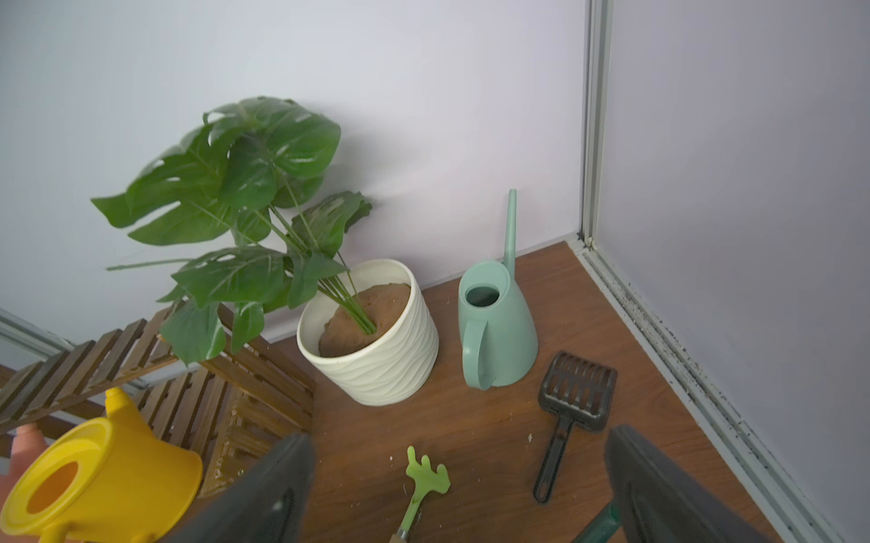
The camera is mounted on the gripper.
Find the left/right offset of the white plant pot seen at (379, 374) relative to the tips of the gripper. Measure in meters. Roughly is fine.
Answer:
Left 0.11 meters.
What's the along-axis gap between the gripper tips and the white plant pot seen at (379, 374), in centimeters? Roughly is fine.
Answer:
29 centimeters.
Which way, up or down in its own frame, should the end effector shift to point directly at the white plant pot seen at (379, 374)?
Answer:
Down.
